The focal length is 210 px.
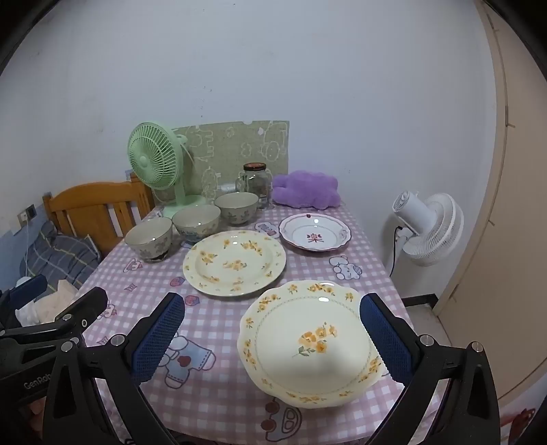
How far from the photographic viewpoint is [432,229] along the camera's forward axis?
0.56 metres

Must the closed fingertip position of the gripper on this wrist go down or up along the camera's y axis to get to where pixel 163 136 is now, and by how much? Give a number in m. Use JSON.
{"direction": "up", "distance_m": 0.293}

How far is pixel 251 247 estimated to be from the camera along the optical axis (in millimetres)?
464

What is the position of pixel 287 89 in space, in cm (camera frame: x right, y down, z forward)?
(5.2, -47.0, 56.7)

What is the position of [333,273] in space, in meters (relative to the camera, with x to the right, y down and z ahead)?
(0.124, 0.078, 0.407)

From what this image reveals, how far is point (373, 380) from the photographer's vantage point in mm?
189

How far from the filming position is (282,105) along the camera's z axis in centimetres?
59.7

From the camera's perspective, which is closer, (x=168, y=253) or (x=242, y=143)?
(x=168, y=253)

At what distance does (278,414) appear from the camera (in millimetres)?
185

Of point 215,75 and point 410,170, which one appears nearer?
point 215,75

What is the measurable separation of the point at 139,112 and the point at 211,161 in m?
0.37

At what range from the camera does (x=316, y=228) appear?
0.55 m

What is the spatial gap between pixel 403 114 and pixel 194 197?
33.07 inches

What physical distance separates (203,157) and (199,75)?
30.8cm

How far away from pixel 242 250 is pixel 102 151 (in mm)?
805

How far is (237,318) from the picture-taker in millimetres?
317

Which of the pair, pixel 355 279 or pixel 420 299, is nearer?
pixel 355 279

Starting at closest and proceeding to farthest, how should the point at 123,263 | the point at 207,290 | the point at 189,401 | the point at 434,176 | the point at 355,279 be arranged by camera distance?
the point at 189,401
the point at 207,290
the point at 355,279
the point at 123,263
the point at 434,176

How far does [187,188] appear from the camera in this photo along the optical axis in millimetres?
751

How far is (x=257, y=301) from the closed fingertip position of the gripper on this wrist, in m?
0.19

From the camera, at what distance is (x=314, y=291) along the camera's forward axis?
0.34 m

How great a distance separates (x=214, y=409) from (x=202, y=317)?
0.16 metres

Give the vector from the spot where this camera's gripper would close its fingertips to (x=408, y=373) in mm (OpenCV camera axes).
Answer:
(51, 17, -75)

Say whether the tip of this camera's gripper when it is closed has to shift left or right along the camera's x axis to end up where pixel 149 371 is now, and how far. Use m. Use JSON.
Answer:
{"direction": "left", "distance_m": 0.049}

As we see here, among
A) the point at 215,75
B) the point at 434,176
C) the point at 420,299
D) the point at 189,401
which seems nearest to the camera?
the point at 189,401

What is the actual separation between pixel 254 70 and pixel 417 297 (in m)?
1.47

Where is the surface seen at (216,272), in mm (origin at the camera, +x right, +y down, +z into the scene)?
(-109, 75, 406)
